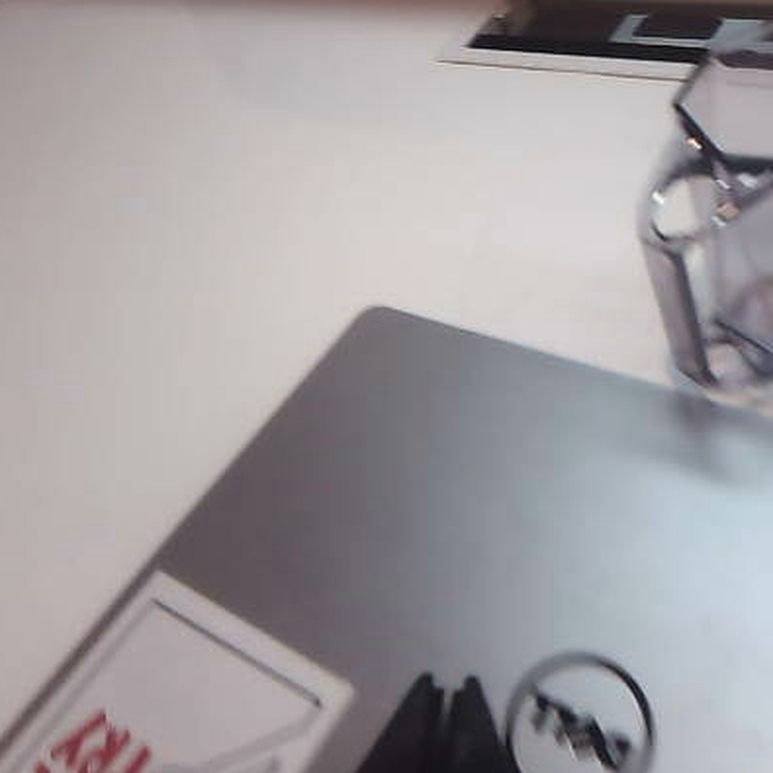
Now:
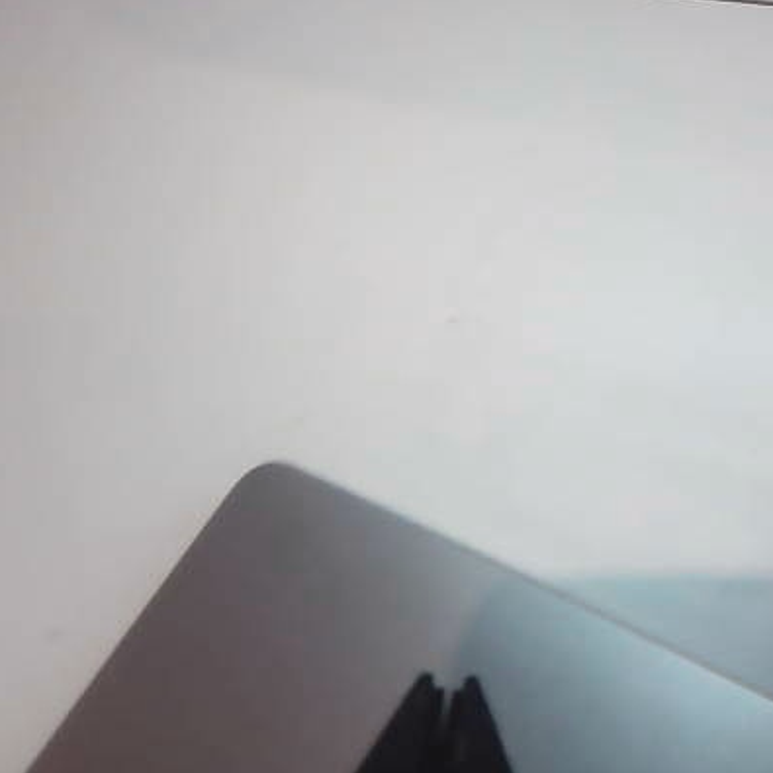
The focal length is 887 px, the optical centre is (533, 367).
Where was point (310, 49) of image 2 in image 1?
[380, 110]
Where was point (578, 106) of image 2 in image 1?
[552, 137]
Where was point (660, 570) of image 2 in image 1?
[586, 360]
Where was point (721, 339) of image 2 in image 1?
[629, 252]
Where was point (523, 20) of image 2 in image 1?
[520, 91]
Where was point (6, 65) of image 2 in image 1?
[166, 122]
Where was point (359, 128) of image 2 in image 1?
[412, 153]
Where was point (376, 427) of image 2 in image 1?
[424, 305]
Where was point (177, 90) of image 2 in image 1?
[289, 135]
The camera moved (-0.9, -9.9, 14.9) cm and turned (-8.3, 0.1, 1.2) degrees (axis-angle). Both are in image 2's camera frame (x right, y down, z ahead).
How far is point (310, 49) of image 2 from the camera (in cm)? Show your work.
In image 1: (380, 110)
Lens distortion: small
With the camera's turn undone = (380, 110) rotated by (8.3, -0.1, -1.2) degrees = (363, -33)
Parallax in y = -33 − 49 = -82 px
Pixels from centre = -33 − 367 = -400 px
Depth = (focal length × move down − pixels from centre × move ahead) / parallax = (887 × (-9.9) − (-400) × 14.9) / (-82) = (-8781.3 − (-5960)) / (-82) = -2821.3 / (-82) = 34.4 cm
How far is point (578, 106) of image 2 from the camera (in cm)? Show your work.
In image 1: (552, 137)
Lens distortion: small
With the camera's turn undone = (552, 137) rotated by (8.3, -0.1, -1.2) degrees = (545, -7)
Parallax in y = -7 − 106 = -113 px
Pixels from centre = -7 − 367 = -374 px
Depth = (focal length × move down − pixels from centre × move ahead) / parallax = (887 × (-9.9) − (-374) × 14.9) / (-113) = (-8781.3 − (-5572.6)) / (-113) = -3208.7 / (-113) = 28.4 cm
